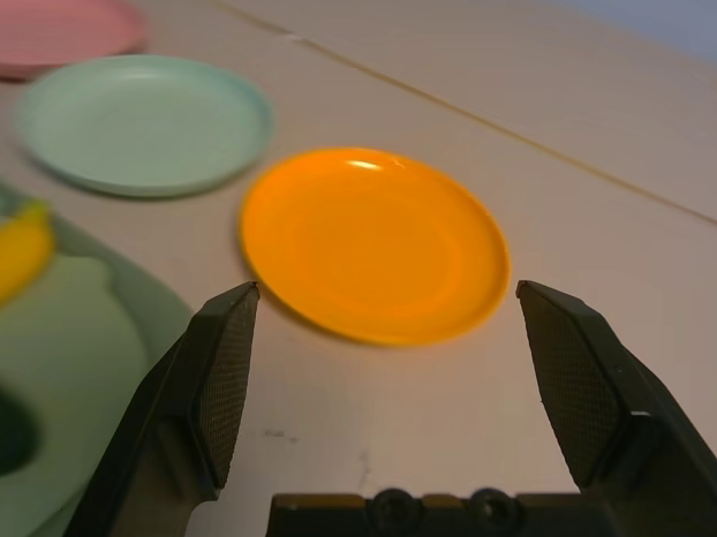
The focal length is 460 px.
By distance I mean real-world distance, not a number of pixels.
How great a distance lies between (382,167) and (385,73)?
7.68 inches

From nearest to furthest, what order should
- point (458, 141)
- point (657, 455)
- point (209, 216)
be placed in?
point (657, 455) < point (209, 216) < point (458, 141)

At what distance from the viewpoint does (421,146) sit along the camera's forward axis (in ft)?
1.419

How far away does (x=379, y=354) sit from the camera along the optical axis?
27.3cm

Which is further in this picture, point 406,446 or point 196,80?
point 196,80

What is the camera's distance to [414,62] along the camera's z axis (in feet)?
1.787

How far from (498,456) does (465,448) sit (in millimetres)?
19

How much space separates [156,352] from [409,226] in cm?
19.9

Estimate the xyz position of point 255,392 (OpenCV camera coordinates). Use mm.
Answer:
(-55, 66, 240)

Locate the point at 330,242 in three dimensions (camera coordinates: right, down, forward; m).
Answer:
(-0.020, -0.018, 0.319)

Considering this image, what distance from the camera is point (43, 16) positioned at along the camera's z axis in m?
0.445

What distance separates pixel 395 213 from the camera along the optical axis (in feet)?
1.173

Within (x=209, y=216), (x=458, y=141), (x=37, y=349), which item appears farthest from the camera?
(x=458, y=141)

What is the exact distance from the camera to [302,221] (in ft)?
1.073

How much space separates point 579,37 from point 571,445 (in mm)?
788

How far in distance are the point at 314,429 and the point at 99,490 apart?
17.5 cm

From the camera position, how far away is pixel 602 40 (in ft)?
2.348

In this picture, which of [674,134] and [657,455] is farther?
[674,134]

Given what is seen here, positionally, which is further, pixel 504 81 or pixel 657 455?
pixel 504 81

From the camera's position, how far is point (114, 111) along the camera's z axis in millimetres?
366

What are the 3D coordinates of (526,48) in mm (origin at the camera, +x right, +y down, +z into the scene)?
(235, -308, 636)

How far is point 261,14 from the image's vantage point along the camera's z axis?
21.87 inches

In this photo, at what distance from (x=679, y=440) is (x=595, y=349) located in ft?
0.072
